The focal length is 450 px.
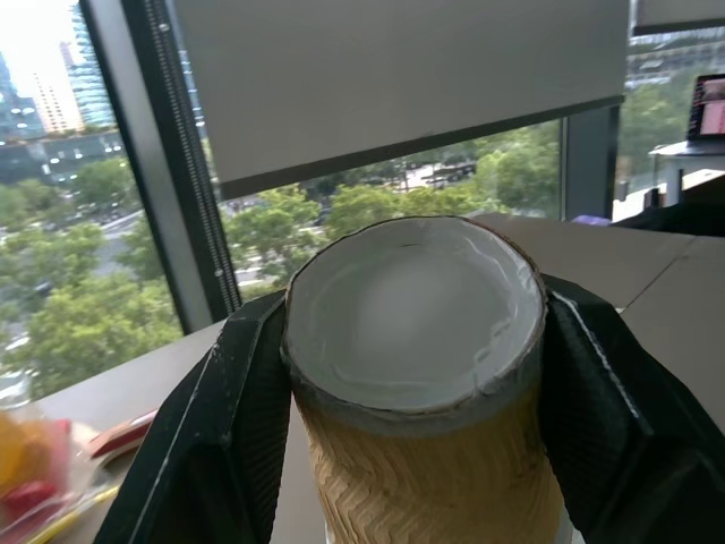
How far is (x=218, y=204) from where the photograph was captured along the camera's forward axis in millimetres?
828

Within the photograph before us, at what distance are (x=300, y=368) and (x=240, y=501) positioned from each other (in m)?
0.02

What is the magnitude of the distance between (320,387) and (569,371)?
0.131ft

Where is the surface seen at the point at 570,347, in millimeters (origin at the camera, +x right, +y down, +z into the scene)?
(33, 12, 71)

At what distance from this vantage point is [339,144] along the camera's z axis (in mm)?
826

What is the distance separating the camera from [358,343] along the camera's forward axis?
3.20 inches

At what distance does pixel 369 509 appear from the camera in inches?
3.20

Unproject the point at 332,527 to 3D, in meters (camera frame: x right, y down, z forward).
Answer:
(-0.006, 0.053, 0.093)

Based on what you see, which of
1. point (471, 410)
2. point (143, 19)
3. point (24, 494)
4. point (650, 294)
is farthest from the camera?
point (143, 19)

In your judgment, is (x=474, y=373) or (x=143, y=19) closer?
(x=474, y=373)

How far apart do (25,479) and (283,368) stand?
0.35m

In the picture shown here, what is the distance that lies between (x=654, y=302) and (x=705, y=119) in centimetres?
119.8

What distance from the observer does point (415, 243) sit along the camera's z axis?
9.7cm

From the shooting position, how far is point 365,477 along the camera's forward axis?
0.258ft

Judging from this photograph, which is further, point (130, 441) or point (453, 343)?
point (130, 441)

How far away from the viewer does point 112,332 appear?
910mm

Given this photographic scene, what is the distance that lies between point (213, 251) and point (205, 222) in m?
0.06

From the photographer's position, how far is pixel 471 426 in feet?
0.22

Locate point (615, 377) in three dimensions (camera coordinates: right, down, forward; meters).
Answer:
(0.035, 0.014, 0.061)

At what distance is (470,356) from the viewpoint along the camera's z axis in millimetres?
73

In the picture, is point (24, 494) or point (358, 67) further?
point (358, 67)

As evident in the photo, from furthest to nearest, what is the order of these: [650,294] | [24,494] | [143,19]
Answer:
[143,19] → [650,294] → [24,494]

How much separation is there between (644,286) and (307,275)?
0.54 metres
